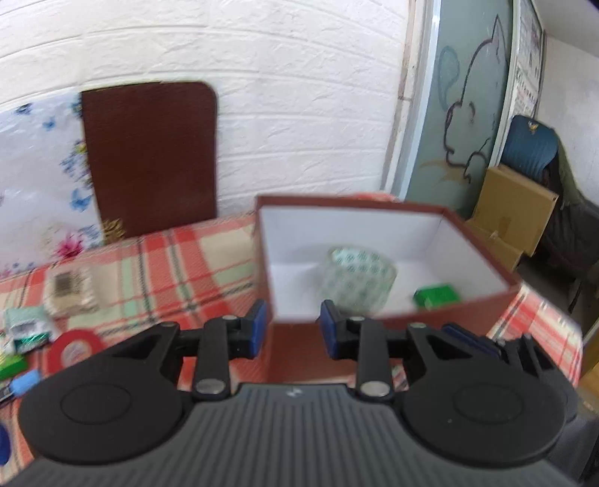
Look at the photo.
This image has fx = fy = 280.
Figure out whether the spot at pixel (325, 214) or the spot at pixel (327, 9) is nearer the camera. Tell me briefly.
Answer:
The spot at pixel (325, 214), it seems.
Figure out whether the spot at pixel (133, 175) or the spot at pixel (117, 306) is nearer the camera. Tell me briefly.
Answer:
The spot at pixel (117, 306), it seems.
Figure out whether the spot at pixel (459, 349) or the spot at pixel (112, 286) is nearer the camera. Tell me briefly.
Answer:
The spot at pixel (459, 349), it seems.
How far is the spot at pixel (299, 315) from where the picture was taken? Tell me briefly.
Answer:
30.8 centimeters or so.
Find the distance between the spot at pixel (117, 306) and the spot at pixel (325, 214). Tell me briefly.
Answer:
approx 27.3 centimeters
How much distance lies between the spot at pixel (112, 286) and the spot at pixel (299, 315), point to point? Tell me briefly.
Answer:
About 23.6 centimeters, straight-line.
